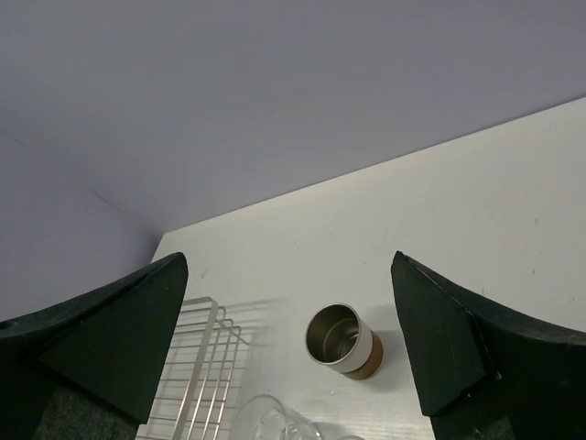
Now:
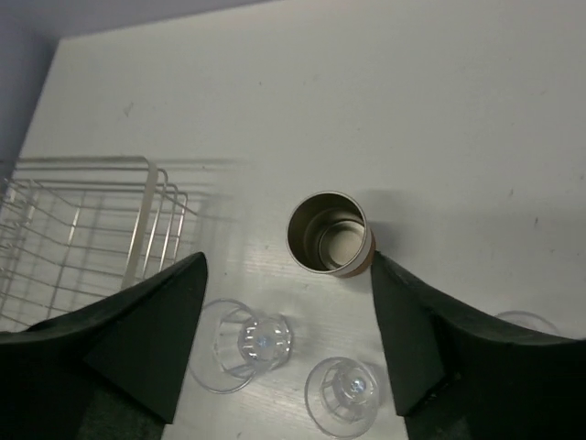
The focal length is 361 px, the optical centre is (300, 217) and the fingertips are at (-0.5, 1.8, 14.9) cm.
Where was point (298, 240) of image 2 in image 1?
[318, 345]
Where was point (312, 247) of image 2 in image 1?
[333, 354]
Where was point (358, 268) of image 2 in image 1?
[368, 361]
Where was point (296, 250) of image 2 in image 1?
[313, 350]
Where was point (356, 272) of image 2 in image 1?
[369, 370]
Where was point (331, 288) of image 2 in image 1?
[354, 392]
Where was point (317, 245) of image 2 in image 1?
[338, 353]
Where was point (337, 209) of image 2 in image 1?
[348, 321]
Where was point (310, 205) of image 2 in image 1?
[326, 317]
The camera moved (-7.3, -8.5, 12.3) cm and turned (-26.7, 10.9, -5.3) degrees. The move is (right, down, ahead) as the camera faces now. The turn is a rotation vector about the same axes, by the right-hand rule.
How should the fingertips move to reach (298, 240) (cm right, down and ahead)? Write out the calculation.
Same point in image 1: (318, 345)
Lens distortion: small
Corrected for the turn = (318, 345) rotated by (26.7, -10.9, 5.3) degrees = (245, 170)
Disparity in y = 170 - 240 = -70 px
Pixels from centre = 170 - 217 = -47 px
Depth = (focal length * move down - pixels from centre * move ahead) / disparity = (361 * (-8.5) - (-47) * 12.3) / (-70) = (-3068.5 - (-578.1)) / (-70) = -2490.4 / (-70) = 35.6 cm
Right of the camera = (x - centre x) * depth / focal length = (298 - 300) * 35.6 / 361 = -0.2 cm
Down from the camera = (y - centre y) * depth / focal length = (240 - 217) * 35.6 / 361 = 2.3 cm
From the fingertips = (right, down, depth) - fingertips = (-0.2, 2.3, 35.6) - (-0.5, 1.8, 14.9) = (0.3, 0.5, 20.7) cm
Would the fingertips close on that exact spot? no
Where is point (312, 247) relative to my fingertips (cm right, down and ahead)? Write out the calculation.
Same point in image 1: (333, 354)
Lens distortion: small
Corrected for the turn = (333, 354) rotated by (26.7, -10.9, 5.3) degrees = (259, 179)
Disparity in y = 179 - 247 = -68 px
Pixels from centre = 179 - 217 = -38 px
Depth = (focal length * move down - pixels from centre * move ahead) / disparity = (361 * (-8.5) - (-38) * 12.3) / (-68) = (-3068.5 - (-467.4)) / (-68) = -2601.1 / (-68) = 38.3 cm
Right of the camera = (x - centre x) * depth / focal length = (312 - 300) * 38.3 / 361 = 1.3 cm
Down from the camera = (y - centre y) * depth / focal length = (247 - 217) * 38.3 / 361 = 3.2 cm
From the fingertips = (right, down, depth) - fingertips = (1.3, 3.2, 38.3) - (-0.5, 1.8, 14.9) = (1.8, 1.4, 23.4) cm
Would the fingertips close on that exact spot? no
